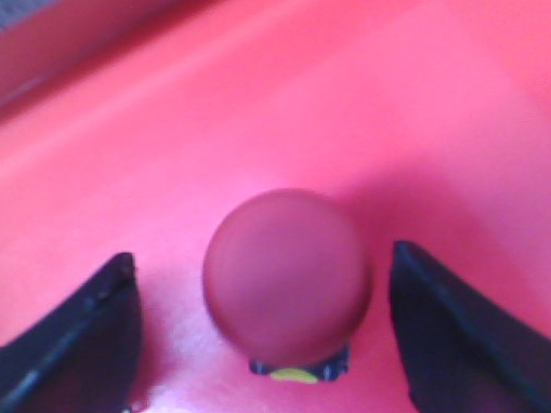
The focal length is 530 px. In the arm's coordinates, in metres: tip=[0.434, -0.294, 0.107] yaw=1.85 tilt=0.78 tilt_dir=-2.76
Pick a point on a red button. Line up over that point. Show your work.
Red button: pixel (287, 275)
Going straight down, the gripper lands at: (274, 290)
Offset right in the image ~ 0.004 m
Offset up in the image ~ 0.002 m
Image right, in the arm's axes = (cos(yaw), sin(yaw)) = (cos(1.85), sin(1.85)) = (-0.276, 0.961)
Image up, in the arm's axes = (-sin(yaw), cos(yaw)) = (-0.961, -0.276)
Move = offset right * image right + offset up * image up = 0.004 * (-0.276, 0.961) + 0.002 * (-0.961, -0.276) = (-0.003, 0.003) m
Target = tip + move = (0.434, -0.294) + (-0.003, 0.003) = (0.431, -0.291) m
Distance to move = sqrt((-0.003)**2 + 0.003**2) = 0.004 m
Lined up to begin with (within 0.02 m)? 0.004 < 0.02, so yes
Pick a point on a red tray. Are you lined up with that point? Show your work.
Red tray: pixel (370, 79)
Going straight down, the gripper lands at: (274, 290)
Offset right in the image ~ 0.034 m
Offset up in the image ~ 0.091 m
Image right, in the arm's axes = (cos(yaw), sin(yaw)) = (cos(1.85), sin(1.85)) = (-0.276, 0.961)
Image up, in the arm's axes = (-sin(yaw), cos(yaw)) = (-0.961, -0.276)
Move = offset right * image right + offset up * image up = 0.034 * (-0.276, 0.961) + 0.091 * (-0.961, -0.276) = (-0.097, 0.008) m
Target = tip + move = (0.434, -0.294) + (-0.097, 0.008) = (0.337, -0.286) m
Distance to move = sqrt((-0.097)**2 + 0.008**2) = 0.097 m
Lined up (within 0.02 m)? 0.097 >= 0.02, so no
